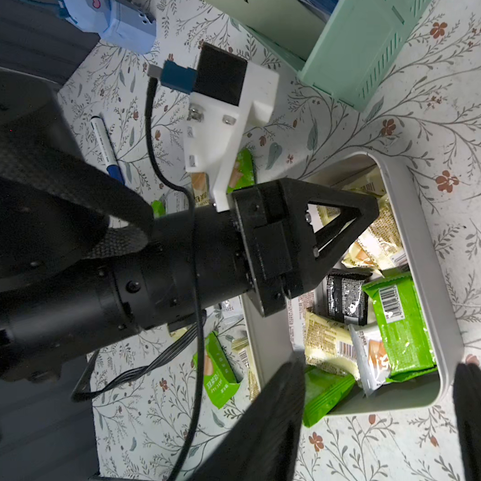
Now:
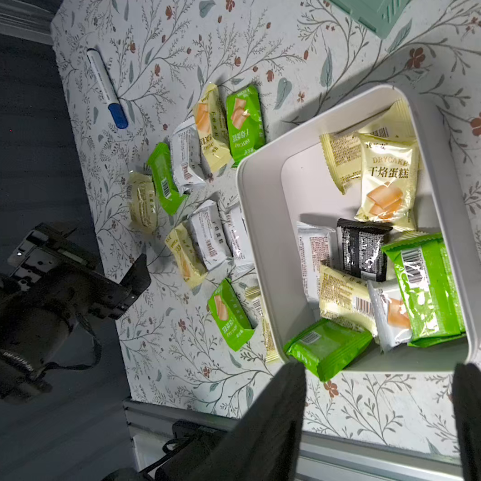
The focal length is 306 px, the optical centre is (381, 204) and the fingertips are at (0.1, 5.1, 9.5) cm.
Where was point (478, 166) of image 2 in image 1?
[444, 216]
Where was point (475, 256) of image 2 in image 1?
[447, 297]
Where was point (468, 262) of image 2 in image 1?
[440, 303]
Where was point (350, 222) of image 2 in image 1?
[334, 270]
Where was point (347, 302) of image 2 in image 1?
[331, 346]
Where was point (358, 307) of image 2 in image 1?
[342, 351]
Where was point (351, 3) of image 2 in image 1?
[332, 87]
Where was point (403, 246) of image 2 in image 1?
[381, 284]
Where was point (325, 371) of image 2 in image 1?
[310, 416]
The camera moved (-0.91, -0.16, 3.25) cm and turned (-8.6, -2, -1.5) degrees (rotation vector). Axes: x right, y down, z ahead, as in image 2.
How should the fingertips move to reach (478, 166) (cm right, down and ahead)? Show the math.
In image 1: (444, 216)
Lens distortion: small
Without the rotation = (444, 216) rotated by (8.6, 2, 1.5) degrees = (456, 172)
Shift in x = 456 - 478 = -22 px
Pixels from centre = 456 - 381 = 75 px
Depth = (focal length * move right - pixels from centre * move ahead) / shift = (306 * (-0.91) - 75 * 3.25) / (-22) = (-278.46 - 243.75) / (-22) = -522.21 / (-22) = 23.7 cm
Right of the camera: about 7.6 cm
Down from the camera: about -2.8 cm
From the fingertips = (right, down, depth) - fingertips = (7.6, -2.8, 23.7) - (0.1, 5.1, 9.5) = (7.5, -7.9, 14.2) cm
Is that point where the fingertips would close? no
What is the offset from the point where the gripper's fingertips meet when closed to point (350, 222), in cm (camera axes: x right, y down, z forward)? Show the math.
In image 1: (334, 270)
Lens distortion: small
Without the rotation = (334, 270) rotated by (8.6, 2, 1.5) degrees = (345, 222)
Shift in x = 345 - 350 = -5 px, too small to triangulate
Depth: about 27.6 cm
Right of the camera = (x - centre x) * depth / focal length = (350 - 381) * 27.6 / 306 = -2.8 cm
Down from the camera = (y - centre y) * depth / focal length = (222 - 204) * 27.6 / 306 = 1.6 cm
From the fingertips = (right, down, depth) - fingertips = (-2.8, 1.6, 27.6) - (0.1, 5.1, 9.5) = (-2.9, -3.5, 18.1) cm
Is that point where the fingertips would close? no
